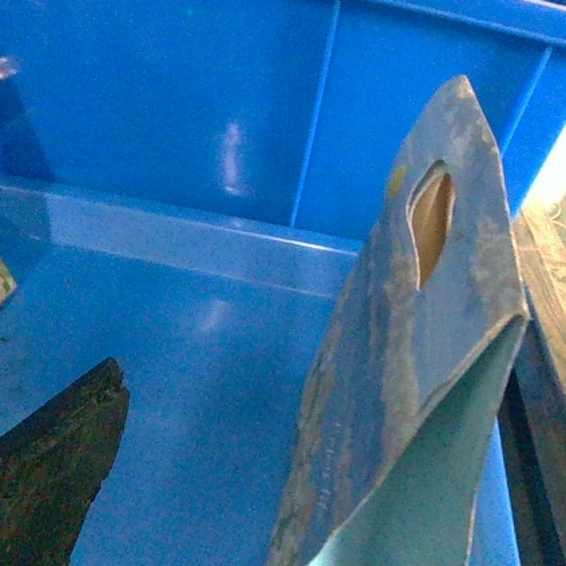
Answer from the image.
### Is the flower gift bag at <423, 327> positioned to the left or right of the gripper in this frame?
right

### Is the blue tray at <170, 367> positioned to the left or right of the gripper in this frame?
left

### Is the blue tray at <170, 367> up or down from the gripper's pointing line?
down

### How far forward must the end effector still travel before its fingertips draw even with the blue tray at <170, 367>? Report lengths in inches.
4.9

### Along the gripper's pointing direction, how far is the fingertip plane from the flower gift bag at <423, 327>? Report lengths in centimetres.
1.2

